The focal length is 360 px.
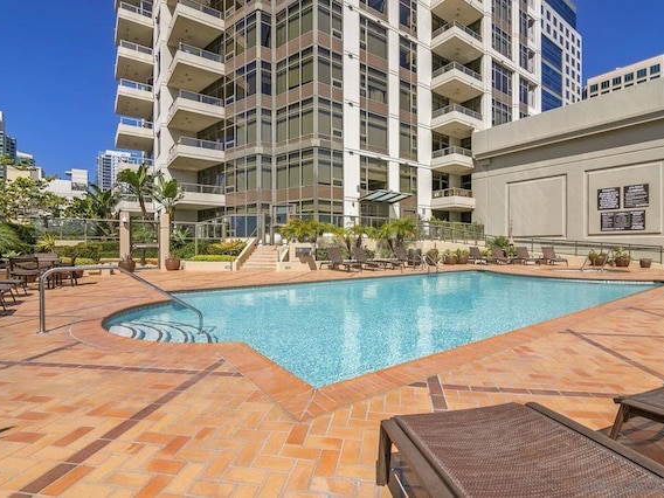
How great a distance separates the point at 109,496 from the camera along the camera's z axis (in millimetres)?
2059

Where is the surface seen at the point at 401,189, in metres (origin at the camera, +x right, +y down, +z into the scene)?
(5.36, -4.52, 27.17)

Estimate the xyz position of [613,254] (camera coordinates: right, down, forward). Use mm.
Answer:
(15536, 299, 19126)

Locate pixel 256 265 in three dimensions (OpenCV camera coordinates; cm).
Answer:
(-393, 90, 1883)

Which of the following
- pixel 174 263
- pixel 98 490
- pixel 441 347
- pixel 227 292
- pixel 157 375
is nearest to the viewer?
pixel 98 490

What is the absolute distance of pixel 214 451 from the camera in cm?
245

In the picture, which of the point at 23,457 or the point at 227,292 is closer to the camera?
the point at 23,457

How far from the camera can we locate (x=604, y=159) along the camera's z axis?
2170 cm

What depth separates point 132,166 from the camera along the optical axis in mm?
33324

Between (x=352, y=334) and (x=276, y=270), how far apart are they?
10.8m

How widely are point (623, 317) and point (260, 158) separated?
73.0ft

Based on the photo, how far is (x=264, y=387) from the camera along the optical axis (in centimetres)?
347

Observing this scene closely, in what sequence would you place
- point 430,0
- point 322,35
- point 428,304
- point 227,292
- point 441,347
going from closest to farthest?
point 441,347 → point 428,304 → point 227,292 → point 322,35 → point 430,0

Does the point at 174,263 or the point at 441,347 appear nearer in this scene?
the point at 441,347

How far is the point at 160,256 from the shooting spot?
57.6 ft

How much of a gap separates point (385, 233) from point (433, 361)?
16571mm

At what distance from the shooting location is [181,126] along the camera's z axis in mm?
29062

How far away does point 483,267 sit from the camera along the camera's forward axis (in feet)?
62.6

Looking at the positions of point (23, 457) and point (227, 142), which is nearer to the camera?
point (23, 457)

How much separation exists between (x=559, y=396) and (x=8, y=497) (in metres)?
4.05

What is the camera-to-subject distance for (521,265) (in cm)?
2038

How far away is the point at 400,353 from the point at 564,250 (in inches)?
898

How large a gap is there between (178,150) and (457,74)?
2175cm
